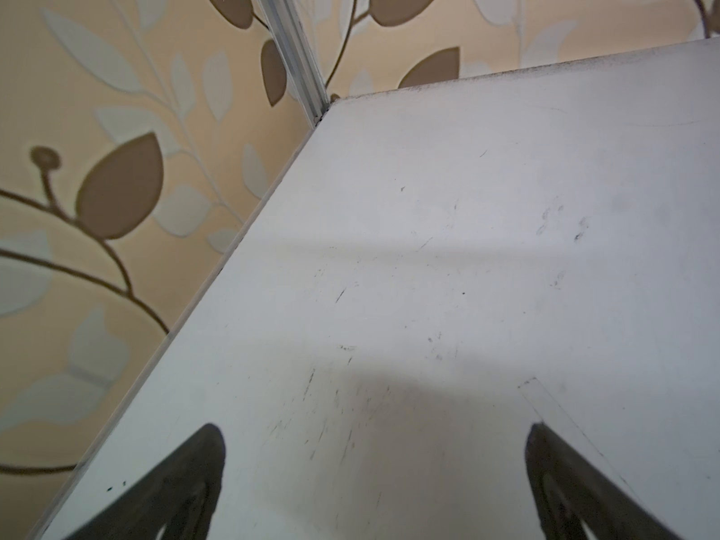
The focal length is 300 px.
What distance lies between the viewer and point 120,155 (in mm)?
299

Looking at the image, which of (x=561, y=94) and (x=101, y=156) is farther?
(x=561, y=94)

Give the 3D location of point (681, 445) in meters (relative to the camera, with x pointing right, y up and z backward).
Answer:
(0.149, -0.076, -0.131)

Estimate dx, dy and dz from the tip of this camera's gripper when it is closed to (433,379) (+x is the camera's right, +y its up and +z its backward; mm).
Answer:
(42, -13, -91)

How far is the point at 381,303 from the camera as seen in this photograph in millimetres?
231

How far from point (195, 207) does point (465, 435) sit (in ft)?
1.185

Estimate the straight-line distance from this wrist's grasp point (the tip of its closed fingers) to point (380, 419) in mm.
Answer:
94

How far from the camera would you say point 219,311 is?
28.3 centimetres

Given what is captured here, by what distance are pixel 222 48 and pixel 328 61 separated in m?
0.170

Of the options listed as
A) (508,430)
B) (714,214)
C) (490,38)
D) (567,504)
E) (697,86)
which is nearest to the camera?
(567,504)

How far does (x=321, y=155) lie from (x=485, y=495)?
37.3 cm

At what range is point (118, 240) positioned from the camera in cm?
30.3

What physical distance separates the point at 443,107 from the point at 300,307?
0.300 metres

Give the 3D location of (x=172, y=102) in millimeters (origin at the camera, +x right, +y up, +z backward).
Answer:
(-202, 169, -337)

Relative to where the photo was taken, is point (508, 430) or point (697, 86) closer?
point (508, 430)

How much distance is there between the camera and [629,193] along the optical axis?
0.218 meters

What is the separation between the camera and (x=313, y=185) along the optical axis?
1.191 feet

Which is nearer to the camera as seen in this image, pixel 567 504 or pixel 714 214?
pixel 567 504

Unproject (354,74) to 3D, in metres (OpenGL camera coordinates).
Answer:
(-0.007, 0.297, -0.490)

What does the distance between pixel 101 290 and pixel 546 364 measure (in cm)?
37.0

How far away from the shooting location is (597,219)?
0.214 meters

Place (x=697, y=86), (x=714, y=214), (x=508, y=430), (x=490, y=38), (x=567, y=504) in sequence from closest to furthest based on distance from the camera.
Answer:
(x=567, y=504)
(x=508, y=430)
(x=714, y=214)
(x=697, y=86)
(x=490, y=38)

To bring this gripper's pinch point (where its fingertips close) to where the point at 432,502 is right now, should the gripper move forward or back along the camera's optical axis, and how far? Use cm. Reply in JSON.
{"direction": "forward", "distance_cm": 5.6}

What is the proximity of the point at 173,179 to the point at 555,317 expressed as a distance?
0.386 metres

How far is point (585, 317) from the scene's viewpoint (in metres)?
0.177

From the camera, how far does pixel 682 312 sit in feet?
0.529

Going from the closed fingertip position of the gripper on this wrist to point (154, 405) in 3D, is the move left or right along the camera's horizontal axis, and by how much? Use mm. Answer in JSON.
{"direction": "left", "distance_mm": 163}
